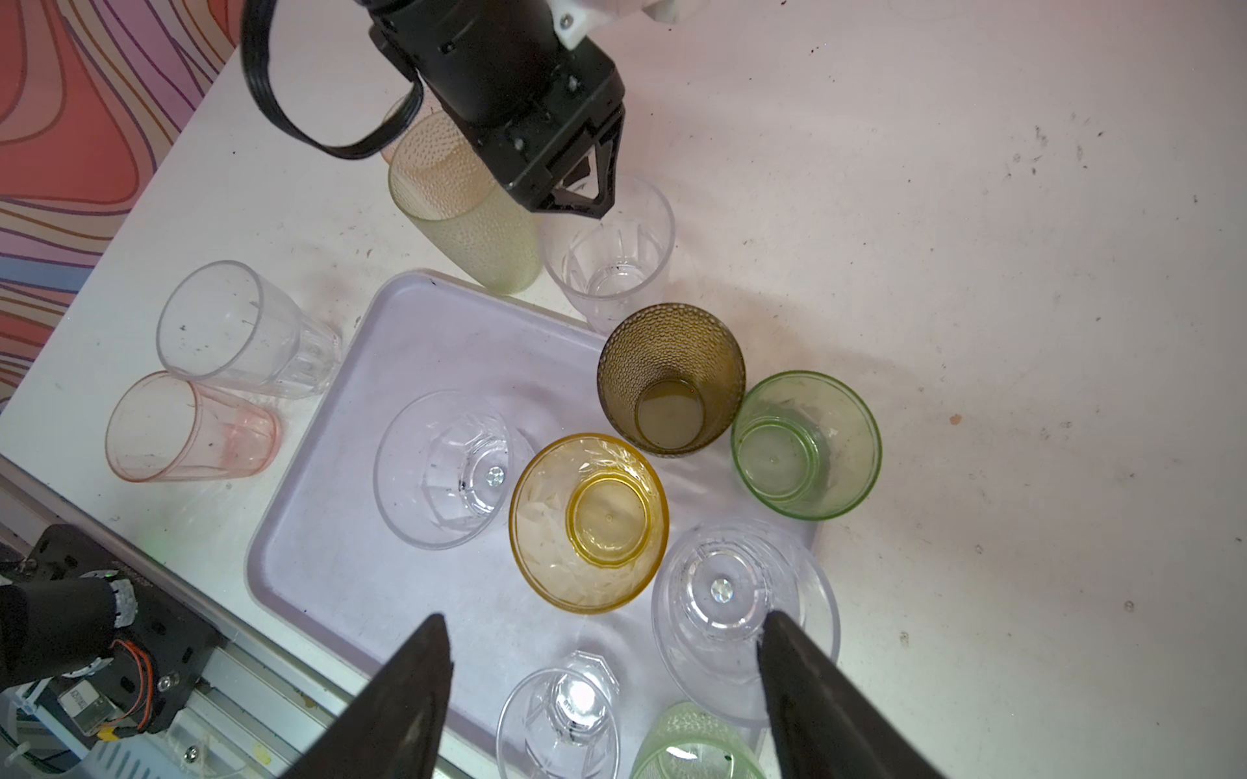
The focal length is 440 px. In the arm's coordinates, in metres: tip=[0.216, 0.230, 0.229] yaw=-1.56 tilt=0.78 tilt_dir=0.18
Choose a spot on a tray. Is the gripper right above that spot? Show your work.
Tray: pixel (335, 574)
Where the gripper would land: (637, 578)
Offset right in the image ≈ -0.236 m
Offset up in the image ≈ -0.006 m
Image right, in the arm's axes = (cos(yaw), sin(yaw)) = (cos(-1.56), sin(-1.56)) = (0.011, -1.000)
Image up, in the arm's axes = (-sin(yaw), cos(yaw)) = (1.000, 0.011)
Move = offset right × image right + offset up × image up = -0.236 × (0.011, -1.000) + (-0.006) × (1.000, 0.011) = (-0.009, 0.236) m
Target = tip + move = (0.216, 0.230) + (-0.009, 0.236) = (0.207, 0.466) m
Distance to move = √((-0.009)² + 0.236²) = 0.236 m
Lined up (within 0.02 m)? 0.236 ≥ 0.02, so no
